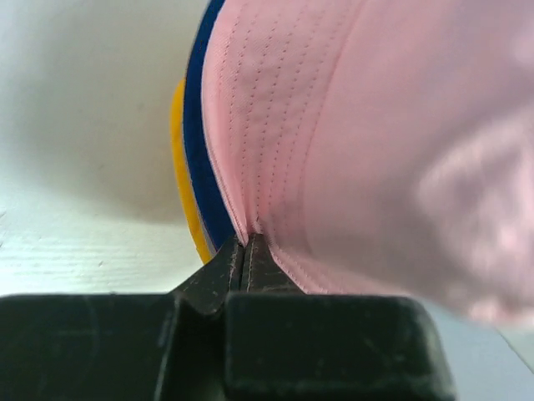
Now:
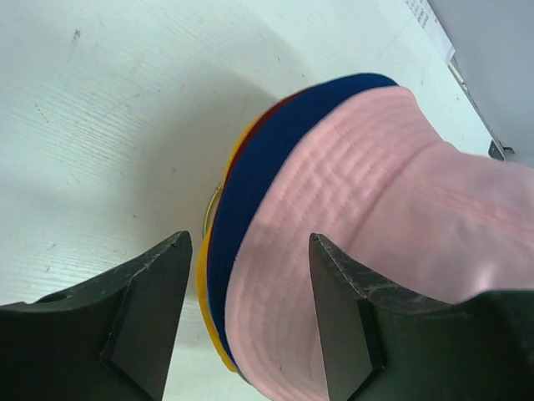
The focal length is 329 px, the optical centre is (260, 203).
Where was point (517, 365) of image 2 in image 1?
on the gripper
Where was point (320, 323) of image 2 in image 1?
on the gripper
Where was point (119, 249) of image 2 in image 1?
[91, 206]
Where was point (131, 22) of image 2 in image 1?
out of view
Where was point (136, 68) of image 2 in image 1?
out of view
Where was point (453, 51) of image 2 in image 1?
out of view
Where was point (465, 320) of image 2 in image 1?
on the gripper
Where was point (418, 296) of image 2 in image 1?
on the gripper
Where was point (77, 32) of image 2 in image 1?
out of view
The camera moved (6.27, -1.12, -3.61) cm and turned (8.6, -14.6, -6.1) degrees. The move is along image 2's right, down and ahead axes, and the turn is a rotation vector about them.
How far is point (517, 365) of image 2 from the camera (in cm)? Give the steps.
Match in image 1: it moves with the camera, so can't triangulate
Depth by eye ~ 3.1 cm
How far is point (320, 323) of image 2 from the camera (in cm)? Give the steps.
Match in image 1: it moves with the camera, so can't triangulate
Depth by eye ~ 11.7 cm
